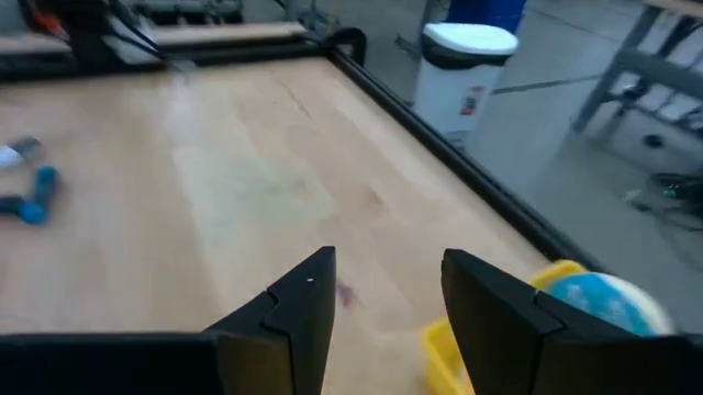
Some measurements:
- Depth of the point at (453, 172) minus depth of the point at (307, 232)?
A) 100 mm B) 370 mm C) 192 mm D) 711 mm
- A) 100 mm
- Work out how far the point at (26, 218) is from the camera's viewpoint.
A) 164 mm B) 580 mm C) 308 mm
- C) 308 mm
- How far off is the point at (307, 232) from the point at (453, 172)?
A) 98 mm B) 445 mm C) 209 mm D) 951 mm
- C) 209 mm
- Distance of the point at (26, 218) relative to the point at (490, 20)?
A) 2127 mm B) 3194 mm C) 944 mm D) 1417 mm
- B) 3194 mm
